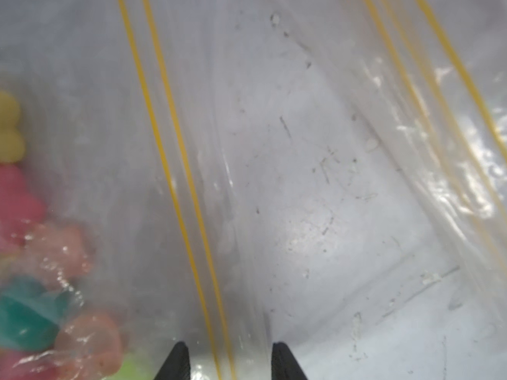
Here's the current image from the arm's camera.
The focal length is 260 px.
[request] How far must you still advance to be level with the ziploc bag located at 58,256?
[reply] 0.5 centimetres.
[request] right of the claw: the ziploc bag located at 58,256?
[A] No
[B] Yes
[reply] A
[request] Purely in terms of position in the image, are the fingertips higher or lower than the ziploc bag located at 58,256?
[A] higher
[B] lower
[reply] B
